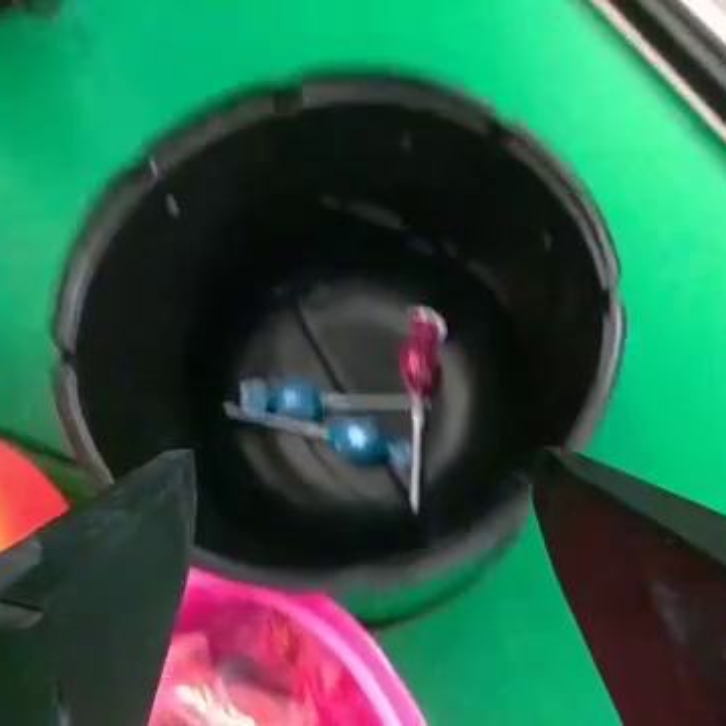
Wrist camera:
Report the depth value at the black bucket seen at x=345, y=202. ~29.4 cm
